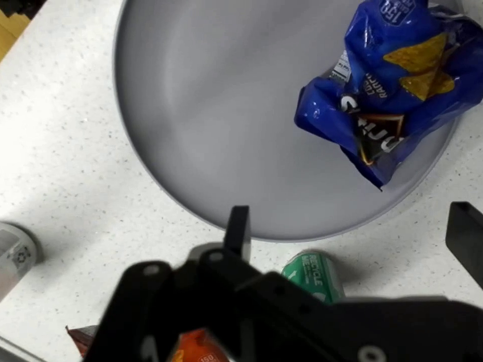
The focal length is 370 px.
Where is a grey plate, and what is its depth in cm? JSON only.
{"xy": [217, 61], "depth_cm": 28.0}
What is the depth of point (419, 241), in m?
0.360
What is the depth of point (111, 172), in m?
0.318
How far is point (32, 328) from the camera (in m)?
0.390
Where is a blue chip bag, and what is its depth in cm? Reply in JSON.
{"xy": [414, 72], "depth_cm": 23.4}
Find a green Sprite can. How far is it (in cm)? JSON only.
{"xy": [309, 269], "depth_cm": 33.1}
